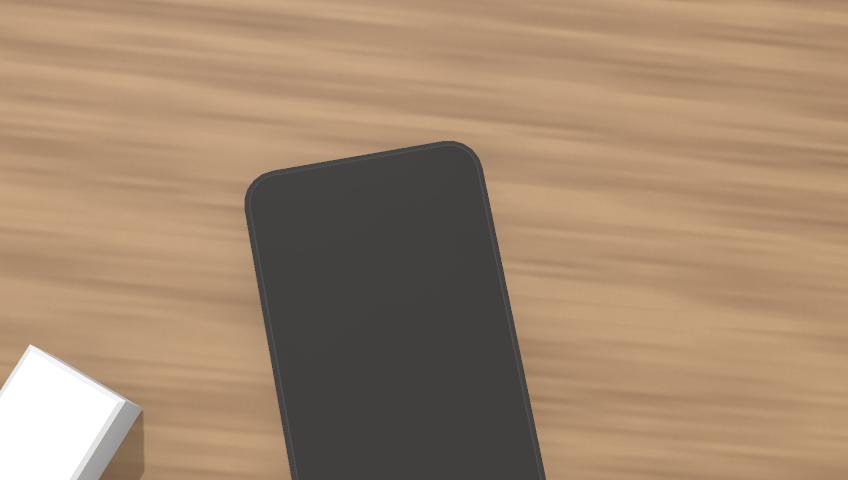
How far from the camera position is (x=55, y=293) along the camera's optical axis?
0.425m

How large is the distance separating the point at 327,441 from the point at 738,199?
0.486 feet

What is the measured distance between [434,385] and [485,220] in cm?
5.2

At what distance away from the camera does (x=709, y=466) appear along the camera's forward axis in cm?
42.7

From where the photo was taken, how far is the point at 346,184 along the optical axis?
0.428 m

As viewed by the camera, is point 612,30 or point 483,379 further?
point 612,30

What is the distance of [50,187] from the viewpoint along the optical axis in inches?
16.96

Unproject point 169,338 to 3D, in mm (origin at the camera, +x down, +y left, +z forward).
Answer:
(30, 76, 425)

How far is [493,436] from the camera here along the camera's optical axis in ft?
1.368

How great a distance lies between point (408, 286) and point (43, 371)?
0.355 feet

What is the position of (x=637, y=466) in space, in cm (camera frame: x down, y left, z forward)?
(6.8, -6.4, 42.6)

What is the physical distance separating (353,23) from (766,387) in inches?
6.71

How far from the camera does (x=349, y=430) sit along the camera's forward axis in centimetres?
41.5

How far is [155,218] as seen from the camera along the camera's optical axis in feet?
1.414

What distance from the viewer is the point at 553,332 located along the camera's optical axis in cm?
43.2

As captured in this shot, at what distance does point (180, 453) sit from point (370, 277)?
7.7cm

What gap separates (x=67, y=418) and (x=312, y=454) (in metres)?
0.072

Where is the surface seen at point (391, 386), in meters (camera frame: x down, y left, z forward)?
(0.043, 0.010, 0.418)

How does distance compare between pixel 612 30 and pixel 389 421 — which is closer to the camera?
pixel 389 421

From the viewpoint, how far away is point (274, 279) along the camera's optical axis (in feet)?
1.383
